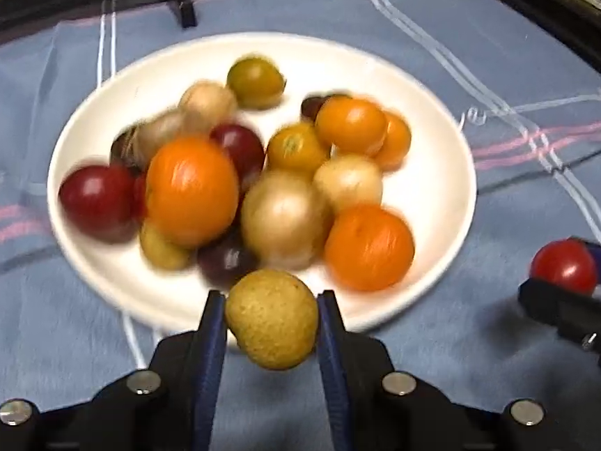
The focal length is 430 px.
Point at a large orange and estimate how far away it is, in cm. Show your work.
Position in the image: (189, 180)
Edge pixels: (191, 136), (191, 247)
Span in pixels = 247 - 136 = 111 px
Physical span ≈ 5.0 cm
Depth = focal length · physical span / span in pixels = 430 · 5.0 / 111 = 19.4 cm
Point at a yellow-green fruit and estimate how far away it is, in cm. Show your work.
Position in the image: (270, 309)
Edge pixels: (238, 282), (309, 353)
Span in pixels = √((309 - 238)² + (353 - 282)²) = 100 px
Physical span ≈ 2.7 cm
Depth = focal length · physical span / span in pixels = 430 · 2.7 / 100 = 11.6 cm
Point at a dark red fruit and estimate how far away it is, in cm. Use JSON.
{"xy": [96, 195], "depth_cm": 19.4}
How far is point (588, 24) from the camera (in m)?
0.83
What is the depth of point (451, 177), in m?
0.24
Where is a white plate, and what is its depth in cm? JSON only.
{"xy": [433, 189], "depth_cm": 25.0}
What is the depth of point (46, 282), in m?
0.21
